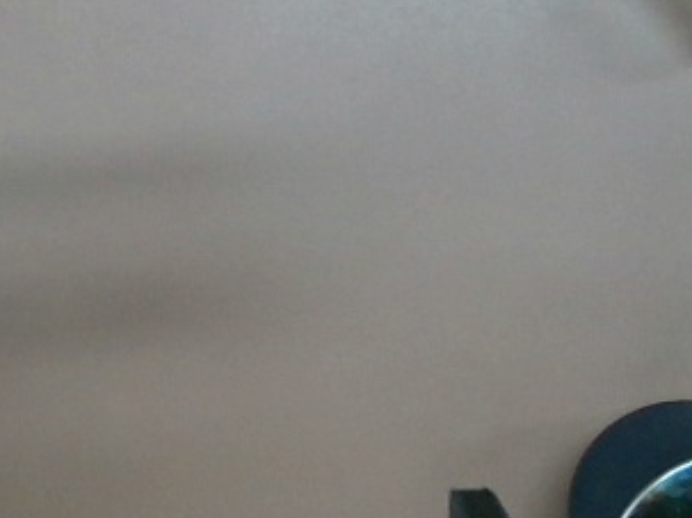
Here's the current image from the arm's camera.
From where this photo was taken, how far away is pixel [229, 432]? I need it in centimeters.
Approximately 64.7 centimetres.
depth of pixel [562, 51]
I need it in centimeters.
Approximately 59.9 centimetres.
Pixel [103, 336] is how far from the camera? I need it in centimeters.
Approximately 62.2 centimetres.
